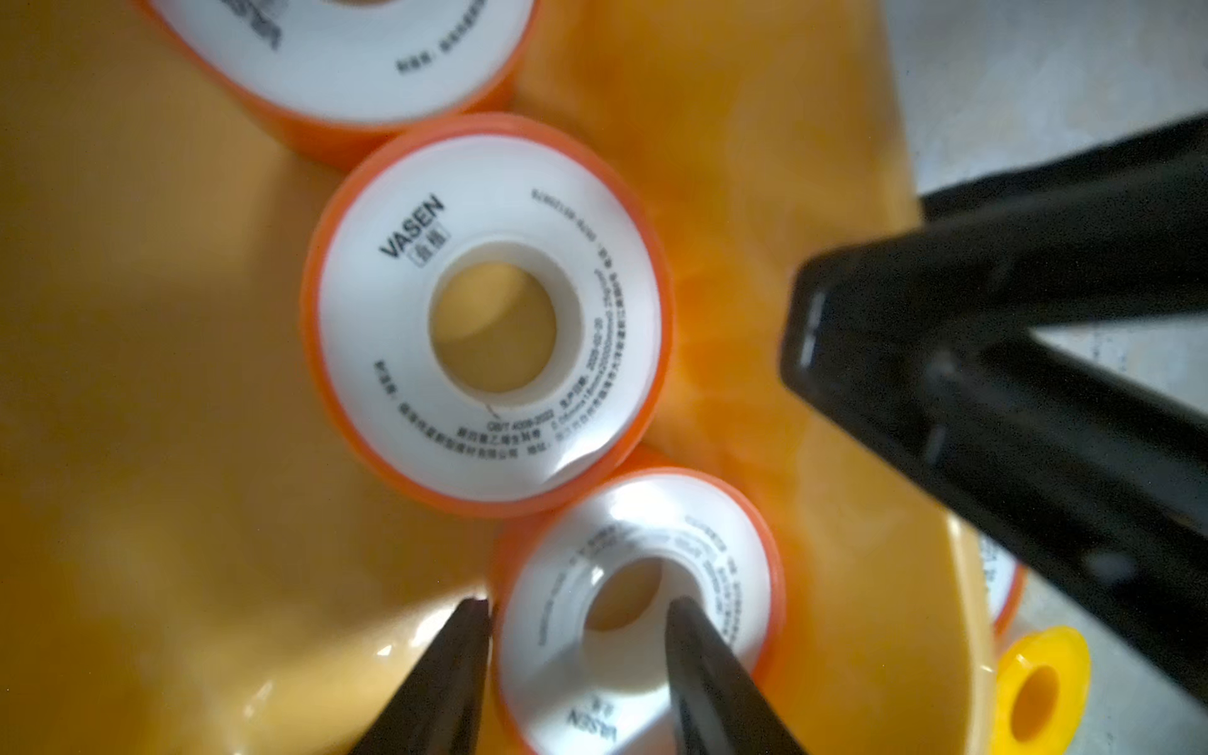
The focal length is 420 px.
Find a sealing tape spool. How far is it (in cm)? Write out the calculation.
Pixel: (475, 190)
Edge pixels: (311, 367), (665, 266)
Size in the image = √((665 − 311)² + (367 − 266)²) = 368 px
Actual size ≈ 7.2 cm
Depth = focal length × actual size ÷ size in the image = 420 × 7.2 ÷ 368 = 8.2 cm
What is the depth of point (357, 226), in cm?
7.6
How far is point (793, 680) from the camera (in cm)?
9.7
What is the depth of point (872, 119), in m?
0.063
